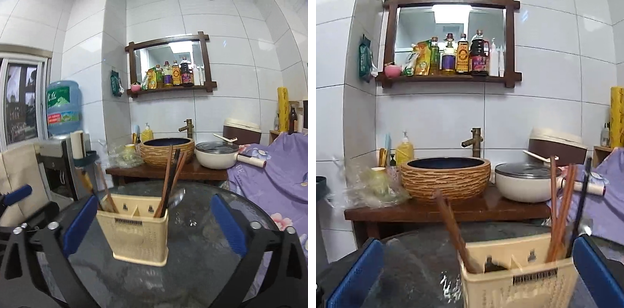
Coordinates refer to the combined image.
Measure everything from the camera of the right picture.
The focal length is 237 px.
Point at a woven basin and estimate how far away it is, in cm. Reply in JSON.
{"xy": [447, 178], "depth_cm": 84.8}
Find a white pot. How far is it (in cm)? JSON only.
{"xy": [528, 182], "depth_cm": 86.9}
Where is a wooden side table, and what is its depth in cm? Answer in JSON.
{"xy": [504, 209], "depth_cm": 86.6}
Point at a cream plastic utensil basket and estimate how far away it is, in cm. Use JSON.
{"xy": [514, 299], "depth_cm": 23.2}
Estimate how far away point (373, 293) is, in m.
0.37
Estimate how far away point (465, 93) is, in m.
1.23
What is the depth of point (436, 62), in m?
1.11
